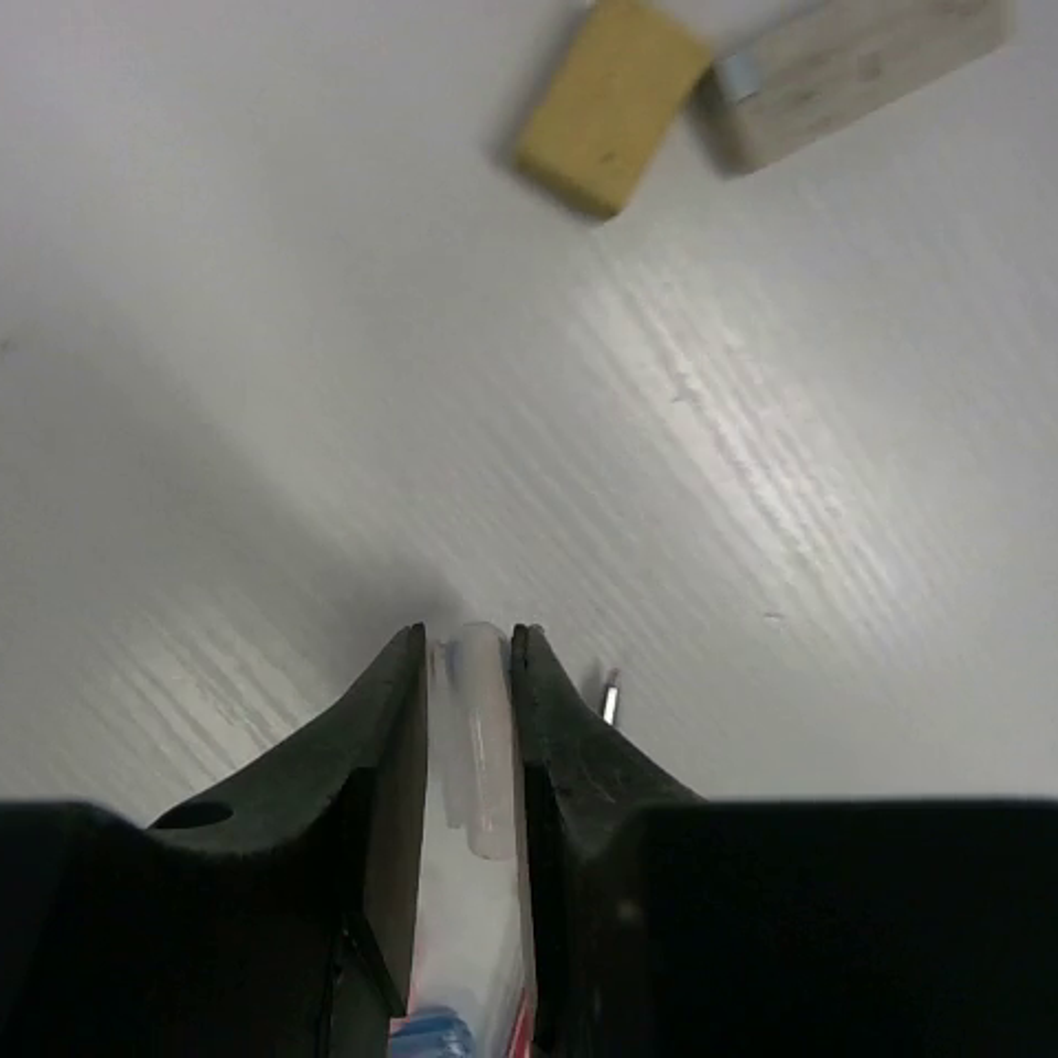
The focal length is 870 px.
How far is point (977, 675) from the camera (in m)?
0.190
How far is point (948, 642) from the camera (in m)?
0.188
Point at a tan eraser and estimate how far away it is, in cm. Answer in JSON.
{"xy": [633, 67], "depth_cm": 14.5}
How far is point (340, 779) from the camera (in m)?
0.085
